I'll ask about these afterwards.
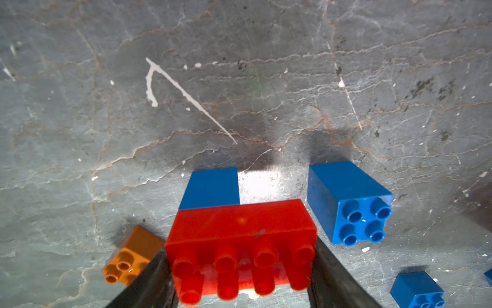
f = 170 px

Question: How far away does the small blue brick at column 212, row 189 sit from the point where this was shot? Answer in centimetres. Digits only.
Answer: 10.2

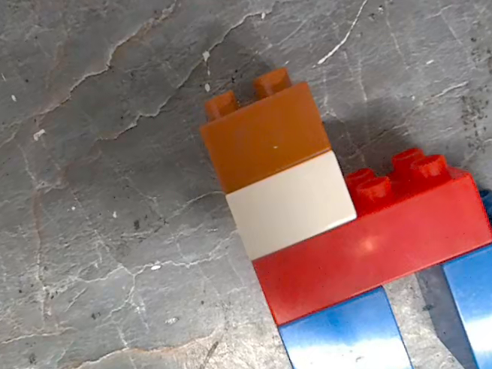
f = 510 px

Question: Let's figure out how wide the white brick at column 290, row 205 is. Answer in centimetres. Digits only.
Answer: 1.9

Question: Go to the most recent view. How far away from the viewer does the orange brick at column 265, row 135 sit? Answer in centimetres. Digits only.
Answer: 13.6

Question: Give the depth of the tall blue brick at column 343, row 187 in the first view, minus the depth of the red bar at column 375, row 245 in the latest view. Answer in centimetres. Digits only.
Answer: -3.5

